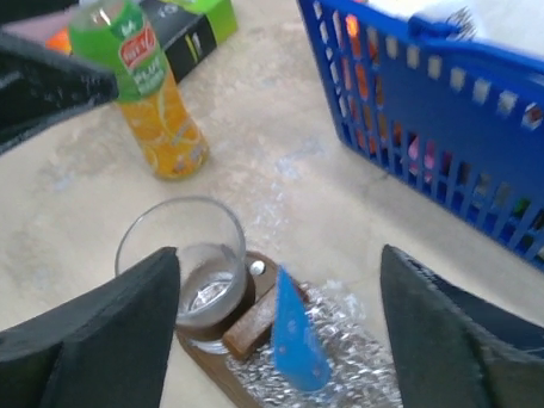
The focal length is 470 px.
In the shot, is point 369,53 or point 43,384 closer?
point 43,384

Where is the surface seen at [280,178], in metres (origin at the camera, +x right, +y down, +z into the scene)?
(0.009, -0.026, 0.471)

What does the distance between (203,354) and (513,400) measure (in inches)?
12.93

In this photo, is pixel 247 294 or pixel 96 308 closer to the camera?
pixel 96 308

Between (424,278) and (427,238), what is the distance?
31.6cm

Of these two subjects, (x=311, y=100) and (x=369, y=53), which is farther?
(x=311, y=100)

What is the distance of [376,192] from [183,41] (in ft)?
0.937

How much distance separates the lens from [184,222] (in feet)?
1.059

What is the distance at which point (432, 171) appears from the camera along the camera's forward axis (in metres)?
0.376

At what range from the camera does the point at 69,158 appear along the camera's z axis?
0.539 m

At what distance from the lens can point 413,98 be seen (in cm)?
32.3

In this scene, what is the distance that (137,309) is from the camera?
0.105 meters

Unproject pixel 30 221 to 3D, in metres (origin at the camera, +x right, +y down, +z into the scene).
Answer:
(-0.256, 0.018, 0.500)

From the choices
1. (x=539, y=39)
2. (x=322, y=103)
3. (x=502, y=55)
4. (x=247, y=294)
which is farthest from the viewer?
(x=322, y=103)

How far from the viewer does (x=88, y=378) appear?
80mm

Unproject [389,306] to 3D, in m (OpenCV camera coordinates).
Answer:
(0.034, 0.029, 0.134)

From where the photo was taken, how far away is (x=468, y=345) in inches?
3.04

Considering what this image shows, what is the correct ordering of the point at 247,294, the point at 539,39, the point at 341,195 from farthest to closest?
the point at 341,195 → the point at 247,294 → the point at 539,39

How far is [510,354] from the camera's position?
0.211 ft

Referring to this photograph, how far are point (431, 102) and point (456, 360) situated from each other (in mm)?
259

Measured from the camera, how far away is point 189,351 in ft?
1.221

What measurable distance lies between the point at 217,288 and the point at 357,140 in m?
0.189

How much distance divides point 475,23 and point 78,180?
0.425 meters
